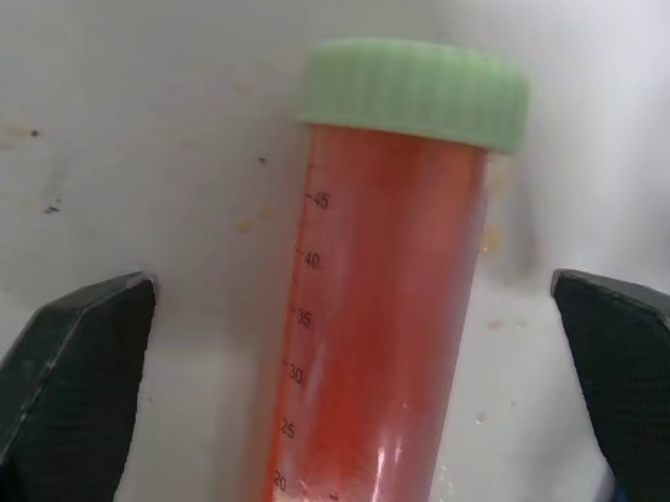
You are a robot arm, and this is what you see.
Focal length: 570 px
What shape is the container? A long cylinder
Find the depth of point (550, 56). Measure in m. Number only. 0.102
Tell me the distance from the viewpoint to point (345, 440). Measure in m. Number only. 0.090
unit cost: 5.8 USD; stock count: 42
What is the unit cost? The unit cost is 5.8 USD.
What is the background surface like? A whitish surface with small specks and stains
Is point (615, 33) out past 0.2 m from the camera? no
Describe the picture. A capped tube with a red body and printed volume markings lies on a pale, speckled surface between two dark gripper fingers.
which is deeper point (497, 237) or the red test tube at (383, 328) point (497, 237)
